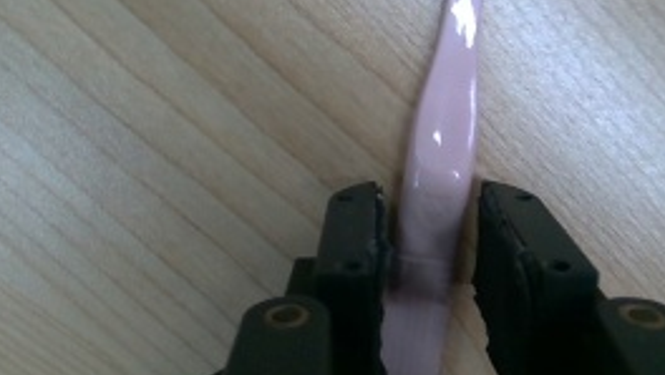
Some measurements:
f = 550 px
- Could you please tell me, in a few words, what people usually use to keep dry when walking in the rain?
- An umbrella or raincoat
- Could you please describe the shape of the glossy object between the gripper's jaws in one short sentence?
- It is long and slender, narrowing towards the top of the photo.
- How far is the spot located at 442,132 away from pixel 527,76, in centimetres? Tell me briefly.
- Straight line: 2.4 cm.
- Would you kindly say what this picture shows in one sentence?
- Two black gripper jaws are on either side of a long, glossy, pale pink object on a light wood-grain surface.
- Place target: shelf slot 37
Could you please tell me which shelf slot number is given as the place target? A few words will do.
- Shelf slot 37
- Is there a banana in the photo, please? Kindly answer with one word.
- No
